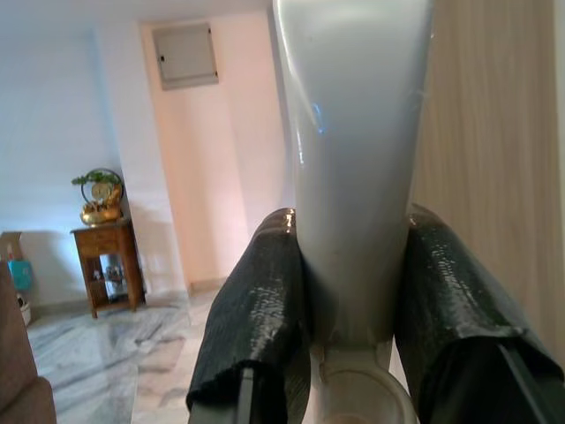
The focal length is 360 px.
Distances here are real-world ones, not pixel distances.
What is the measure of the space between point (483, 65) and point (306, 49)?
40.46 inches

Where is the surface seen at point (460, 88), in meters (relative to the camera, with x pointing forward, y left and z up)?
(0.908, -0.446, 0.301)

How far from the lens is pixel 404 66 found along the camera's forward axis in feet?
0.197

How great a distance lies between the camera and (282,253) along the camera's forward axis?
66 millimetres

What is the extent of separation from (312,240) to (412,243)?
0.020m

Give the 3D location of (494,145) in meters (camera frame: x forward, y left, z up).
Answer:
(0.911, -0.534, 0.159)

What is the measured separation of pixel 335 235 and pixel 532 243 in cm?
111.3

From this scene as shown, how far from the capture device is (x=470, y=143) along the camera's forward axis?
91.0cm

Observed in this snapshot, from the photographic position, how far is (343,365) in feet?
0.241

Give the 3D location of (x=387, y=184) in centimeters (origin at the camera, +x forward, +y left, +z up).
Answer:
(6.1, -1.7, 0.4)

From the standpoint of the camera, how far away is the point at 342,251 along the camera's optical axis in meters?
0.064

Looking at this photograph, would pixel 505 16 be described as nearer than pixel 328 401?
No

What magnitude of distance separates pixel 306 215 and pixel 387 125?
0.80 inches

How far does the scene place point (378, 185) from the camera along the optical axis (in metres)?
0.060

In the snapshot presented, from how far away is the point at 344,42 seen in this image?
0.195 feet

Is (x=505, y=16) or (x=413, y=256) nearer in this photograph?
(x=413, y=256)

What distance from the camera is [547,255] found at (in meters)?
0.966

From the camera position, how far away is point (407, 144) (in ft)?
0.201

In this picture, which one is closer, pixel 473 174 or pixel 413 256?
pixel 413 256

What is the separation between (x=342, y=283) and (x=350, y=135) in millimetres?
27
